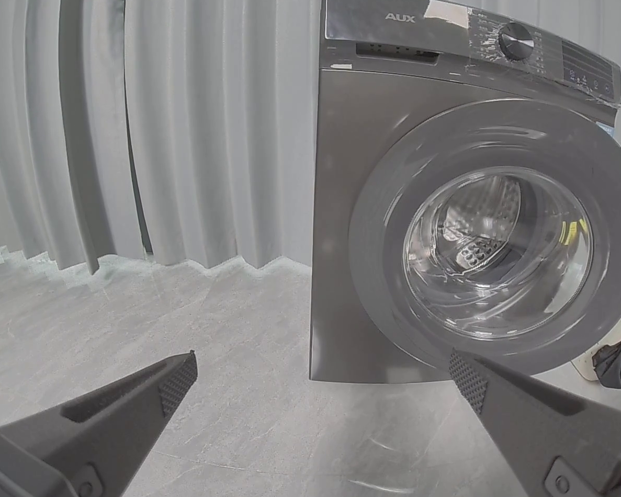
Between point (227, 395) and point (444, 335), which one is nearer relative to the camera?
point (444, 335)

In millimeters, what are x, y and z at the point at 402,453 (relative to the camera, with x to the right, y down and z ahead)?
(204, 474, 529)

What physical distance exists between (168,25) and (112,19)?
0.722 ft

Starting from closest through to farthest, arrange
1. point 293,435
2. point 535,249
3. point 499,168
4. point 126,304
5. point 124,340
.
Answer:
point 499,168 → point 535,249 → point 293,435 → point 124,340 → point 126,304

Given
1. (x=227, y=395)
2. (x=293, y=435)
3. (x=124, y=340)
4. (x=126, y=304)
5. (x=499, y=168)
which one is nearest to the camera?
(x=499, y=168)

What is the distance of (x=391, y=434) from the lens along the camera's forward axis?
57.2cm

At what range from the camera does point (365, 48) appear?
1.020 feet

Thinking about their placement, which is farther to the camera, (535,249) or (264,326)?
(264,326)

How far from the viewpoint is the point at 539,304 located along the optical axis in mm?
465

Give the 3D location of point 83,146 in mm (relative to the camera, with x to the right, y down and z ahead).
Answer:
(-890, -372, 828)

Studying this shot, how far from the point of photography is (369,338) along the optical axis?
58.7 centimetres

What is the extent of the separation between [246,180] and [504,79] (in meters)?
0.861

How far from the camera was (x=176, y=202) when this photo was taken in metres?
1.040

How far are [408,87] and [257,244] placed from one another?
2.860 ft

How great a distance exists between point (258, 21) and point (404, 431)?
125.0cm

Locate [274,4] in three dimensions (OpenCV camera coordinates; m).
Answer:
(-0.125, -0.805, 0.689)

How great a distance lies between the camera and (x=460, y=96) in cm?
33.3

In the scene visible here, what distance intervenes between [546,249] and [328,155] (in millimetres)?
476

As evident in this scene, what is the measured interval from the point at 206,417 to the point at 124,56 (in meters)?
1.166

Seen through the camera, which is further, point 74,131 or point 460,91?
point 74,131

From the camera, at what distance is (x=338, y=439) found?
568 millimetres

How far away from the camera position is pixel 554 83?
0.966ft

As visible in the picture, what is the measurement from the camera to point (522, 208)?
44.7 cm
